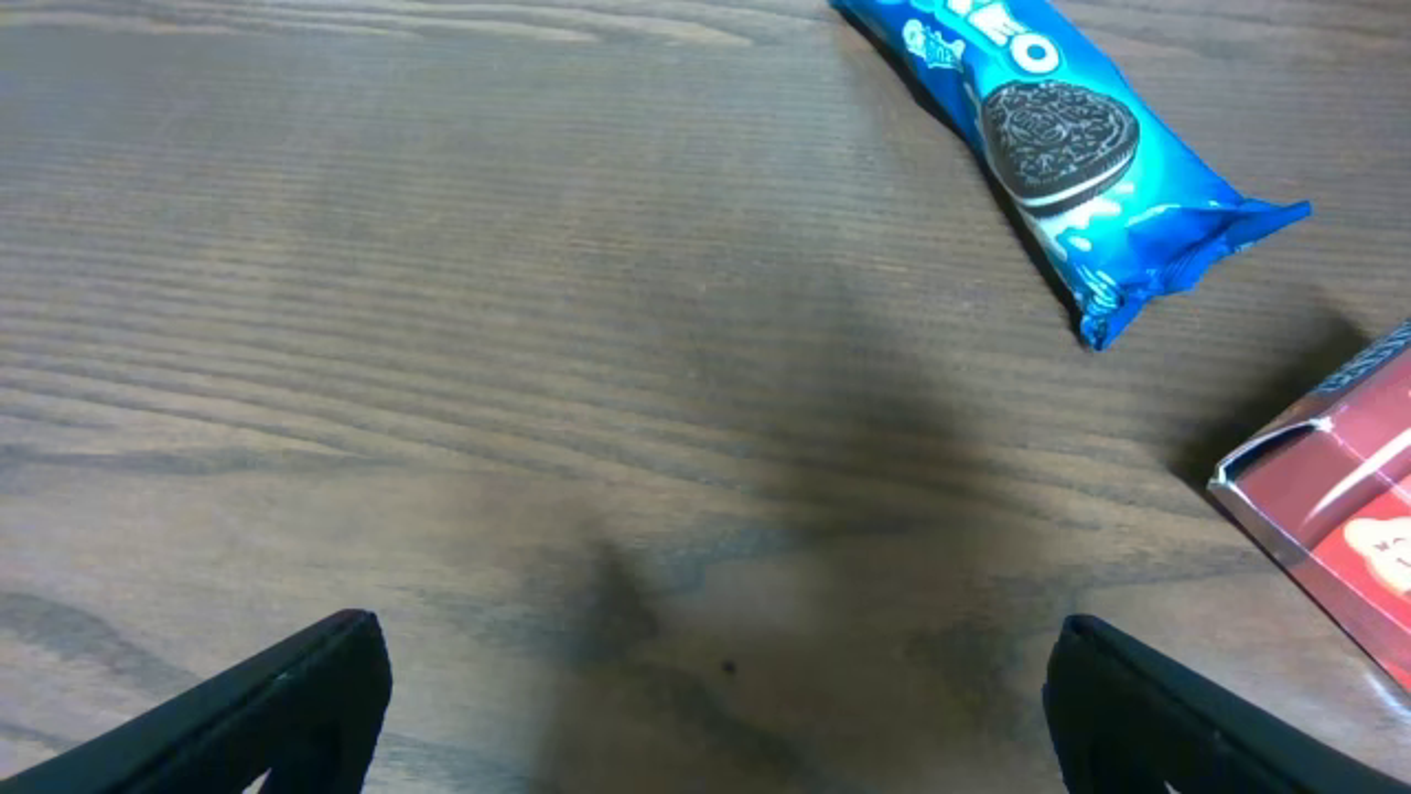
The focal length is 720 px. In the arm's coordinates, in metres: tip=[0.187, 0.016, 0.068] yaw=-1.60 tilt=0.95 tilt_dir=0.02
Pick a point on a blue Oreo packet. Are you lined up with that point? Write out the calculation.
Blue Oreo packet: pixel (1134, 217)
Spot straight below the gripper: (726, 706)
Offset right in the image: about 0.106 m
Offset up in the image: about 0.112 m
Image right, in the arm's axes = (cos(yaw), sin(yaw)) = (cos(-1.60), sin(-1.60)) = (-0.029, -1.000)
Image up, in the arm's axes = (-sin(yaw), cos(yaw)) = (1.000, -0.029)
Move = offset right * image right + offset up * image up = 0.106 * (-0.029, -1.000) + 0.112 * (1.000, -0.029) = (0.109, -0.109) m
Goal = tip + move = (0.187, 0.016) + (0.109, -0.109) = (0.296, -0.093) m
Distance to move = sqrt(0.109^2 + (-0.109)^2) = 0.154 m
Lined up (within 0.02 m)? 0.154 >= 0.02, so no
